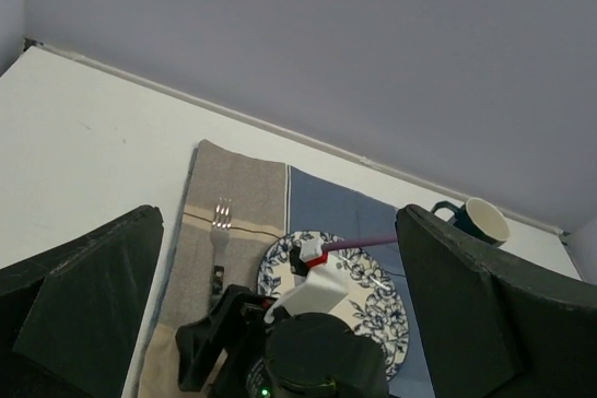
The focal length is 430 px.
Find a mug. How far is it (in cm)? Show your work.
Location: (479, 218)
Edge pixels: (444, 201), (509, 233)
Apparent size = √((509 − 444)² + (233 − 201)²) = 72 px
Physical size ≈ 10.9 cm
Distance from the camera = focal length × physical size / apparent size = 430 × 10.9 / 72 = 65.1 cm
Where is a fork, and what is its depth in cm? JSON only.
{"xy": [221, 223], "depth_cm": 56.0}
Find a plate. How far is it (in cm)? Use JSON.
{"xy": [372, 308], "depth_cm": 57.1}
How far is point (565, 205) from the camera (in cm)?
93.0
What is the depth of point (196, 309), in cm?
46.6
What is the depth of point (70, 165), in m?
0.532
